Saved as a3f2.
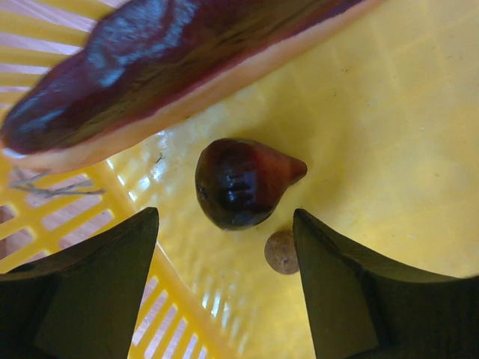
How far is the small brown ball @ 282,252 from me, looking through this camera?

~17.5 cm

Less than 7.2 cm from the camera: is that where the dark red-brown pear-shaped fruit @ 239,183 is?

No

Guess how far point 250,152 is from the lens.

~14.0 cm

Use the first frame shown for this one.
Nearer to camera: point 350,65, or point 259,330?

Point 350,65

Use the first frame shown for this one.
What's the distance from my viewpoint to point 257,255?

~20.4 cm

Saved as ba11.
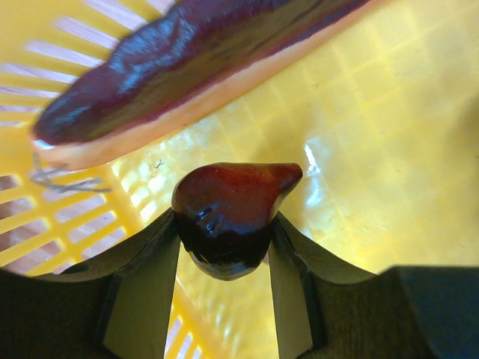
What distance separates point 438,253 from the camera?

~20.1 cm

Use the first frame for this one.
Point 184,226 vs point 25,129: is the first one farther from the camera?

Yes

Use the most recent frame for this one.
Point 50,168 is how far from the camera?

~18.0 cm

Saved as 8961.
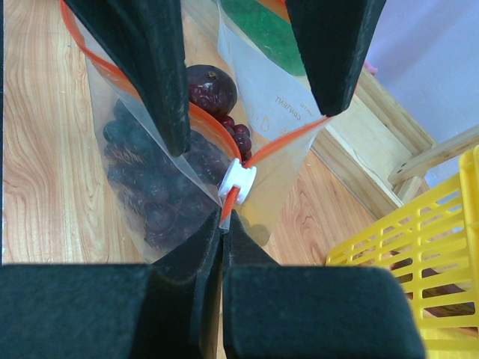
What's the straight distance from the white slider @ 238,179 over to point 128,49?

~6.0 cm

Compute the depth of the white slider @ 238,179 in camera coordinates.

~11.8 cm

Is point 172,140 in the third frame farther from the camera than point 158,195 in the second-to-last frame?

No

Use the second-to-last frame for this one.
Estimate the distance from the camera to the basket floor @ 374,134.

~19.1 cm

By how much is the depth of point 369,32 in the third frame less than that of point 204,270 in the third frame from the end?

10.4 cm

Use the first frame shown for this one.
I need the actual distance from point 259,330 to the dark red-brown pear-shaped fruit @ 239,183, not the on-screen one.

~15.1 cm

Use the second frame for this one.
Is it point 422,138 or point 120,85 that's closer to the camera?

Point 120,85

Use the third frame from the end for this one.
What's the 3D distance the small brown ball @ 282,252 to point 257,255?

~3.2 cm

